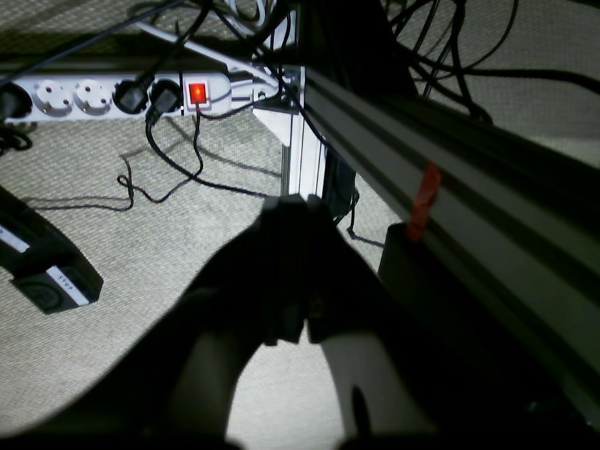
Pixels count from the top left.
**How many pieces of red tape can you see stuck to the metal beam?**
There is one piece of red tape on the beam.

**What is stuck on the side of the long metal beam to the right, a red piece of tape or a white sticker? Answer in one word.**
Tape

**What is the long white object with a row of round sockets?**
A power strip

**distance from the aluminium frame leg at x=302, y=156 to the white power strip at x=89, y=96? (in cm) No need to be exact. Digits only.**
30

